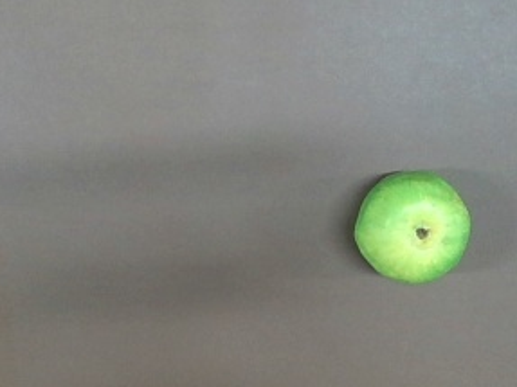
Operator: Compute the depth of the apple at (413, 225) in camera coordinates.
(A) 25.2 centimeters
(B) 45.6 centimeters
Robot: B
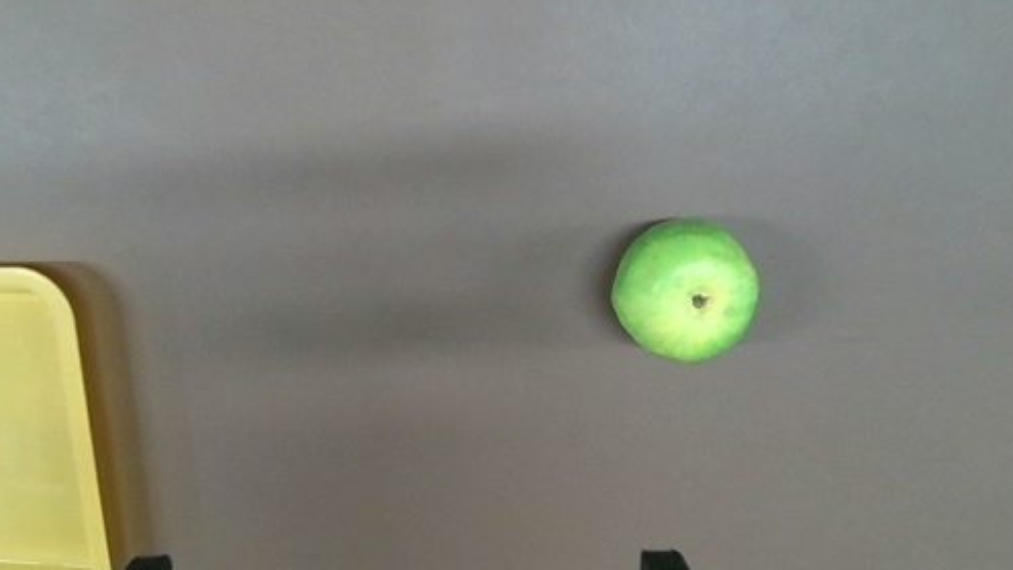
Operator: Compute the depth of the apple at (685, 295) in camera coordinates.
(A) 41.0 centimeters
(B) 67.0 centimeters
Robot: A
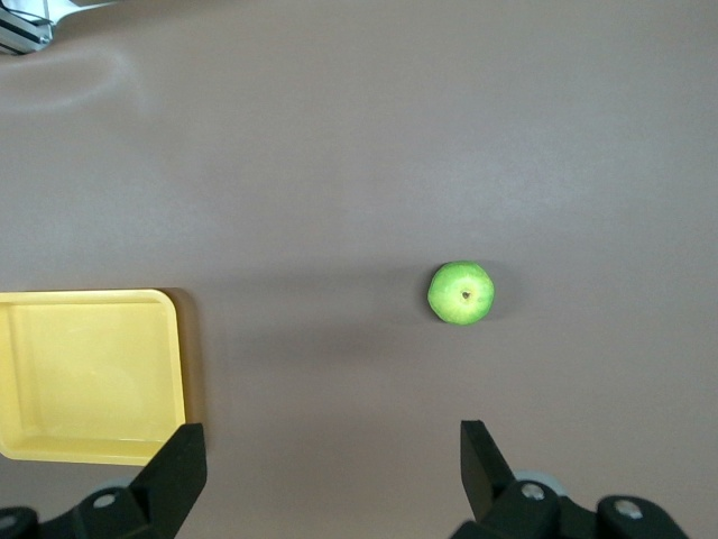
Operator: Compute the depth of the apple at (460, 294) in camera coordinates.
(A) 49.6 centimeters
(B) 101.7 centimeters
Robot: A
